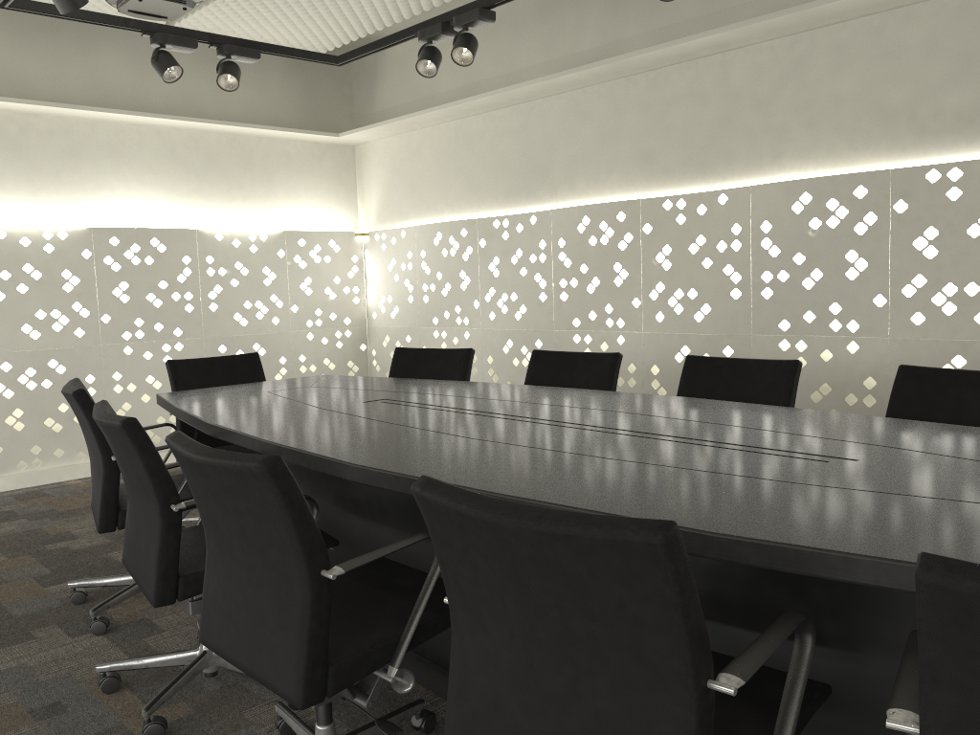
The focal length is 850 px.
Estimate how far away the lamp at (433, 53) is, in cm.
346.6
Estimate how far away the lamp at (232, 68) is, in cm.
363.1
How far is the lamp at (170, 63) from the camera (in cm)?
343.2
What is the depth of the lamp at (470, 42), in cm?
330.3
